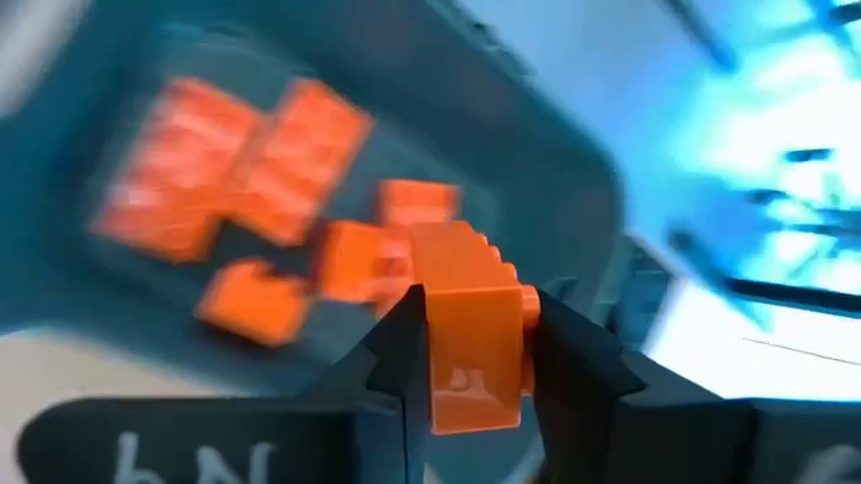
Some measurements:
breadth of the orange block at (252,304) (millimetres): 26
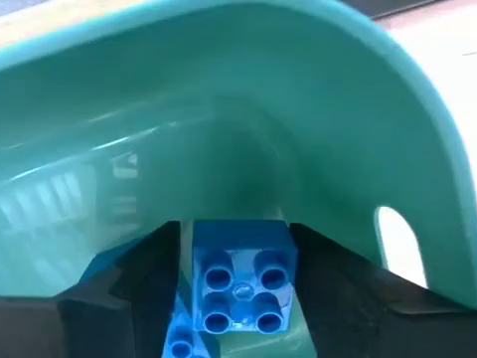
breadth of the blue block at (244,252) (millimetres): 29
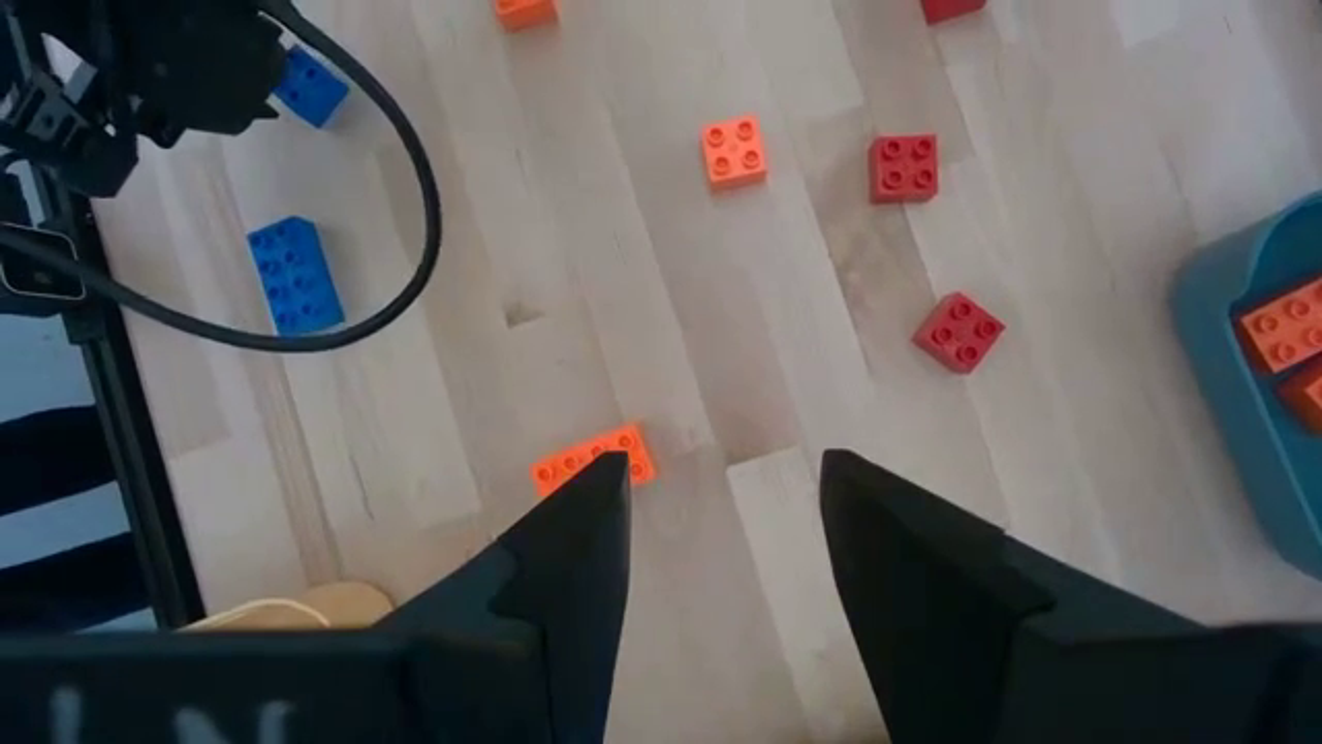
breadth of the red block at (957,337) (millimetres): 34
